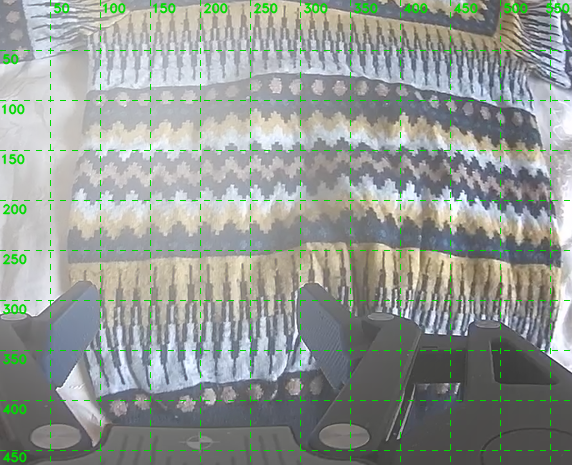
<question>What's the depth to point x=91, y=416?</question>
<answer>11.8 inches.</answer>
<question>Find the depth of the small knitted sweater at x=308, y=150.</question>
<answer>14.9 inches.</answer>
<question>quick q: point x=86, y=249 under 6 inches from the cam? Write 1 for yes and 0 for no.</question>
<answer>0</answer>
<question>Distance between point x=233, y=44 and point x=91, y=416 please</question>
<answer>12.4 inches.</answer>
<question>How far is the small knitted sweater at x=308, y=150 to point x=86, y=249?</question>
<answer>7.2 inches.</answer>
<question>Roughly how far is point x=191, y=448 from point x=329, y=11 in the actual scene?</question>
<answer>17.0 inches.</answer>
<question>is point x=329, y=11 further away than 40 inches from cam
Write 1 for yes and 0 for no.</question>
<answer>0</answer>
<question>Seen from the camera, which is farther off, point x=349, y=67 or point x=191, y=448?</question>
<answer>Point x=349, y=67.</answer>
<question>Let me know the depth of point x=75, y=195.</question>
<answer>12.8 inches.</answer>
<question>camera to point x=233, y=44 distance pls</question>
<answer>15.6 inches.</answer>
